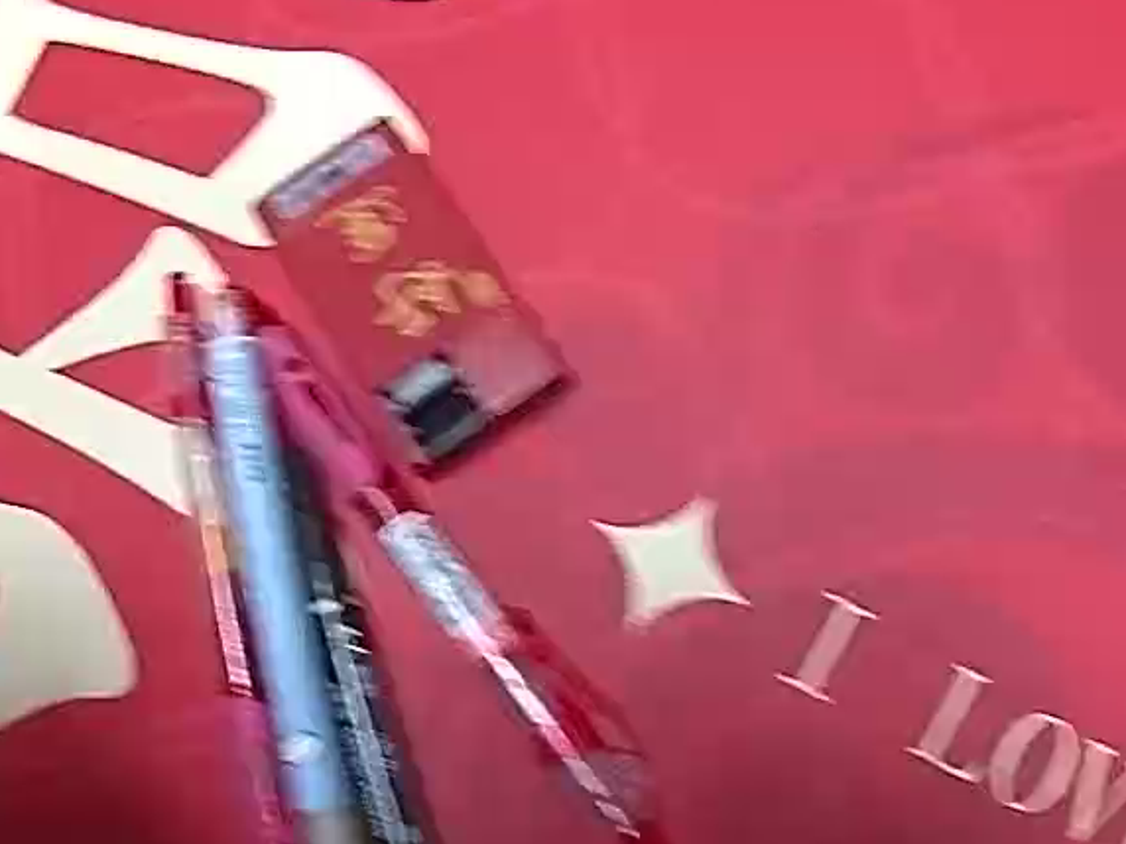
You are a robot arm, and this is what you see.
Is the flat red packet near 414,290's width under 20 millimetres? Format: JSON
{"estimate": false}
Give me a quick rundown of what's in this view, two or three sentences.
A bundle of long, thin pen-like items, one of them light blue, lies on a red surface printed with pale shapes and lettering. Next to it is a flat red packet with golden-orange pictures on it. The image is a bit blurry.
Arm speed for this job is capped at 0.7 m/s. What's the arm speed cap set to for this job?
The arm speed is capped at 0.7 m/s.
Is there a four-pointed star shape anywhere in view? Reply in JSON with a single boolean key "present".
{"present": true}
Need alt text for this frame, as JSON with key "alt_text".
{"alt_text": "Blurry close view of slim pen-like items and a small printed packet on a red surface with pale printed designs"}
